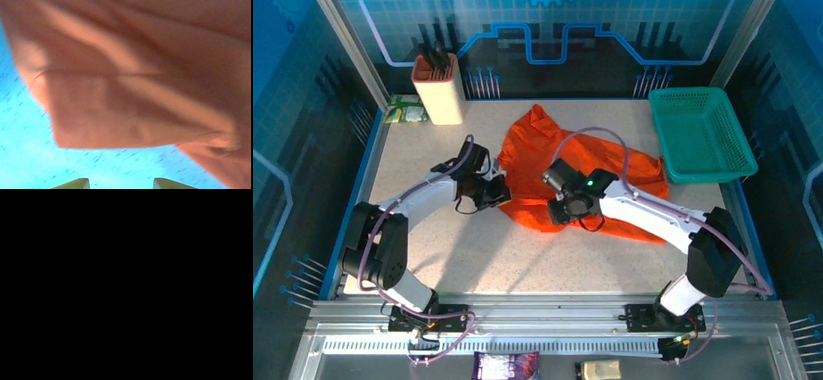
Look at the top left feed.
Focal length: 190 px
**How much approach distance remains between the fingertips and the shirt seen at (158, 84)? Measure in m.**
I'd say 0.079 m.

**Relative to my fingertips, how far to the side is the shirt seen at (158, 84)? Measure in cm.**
Close to 2.9 cm to the right.

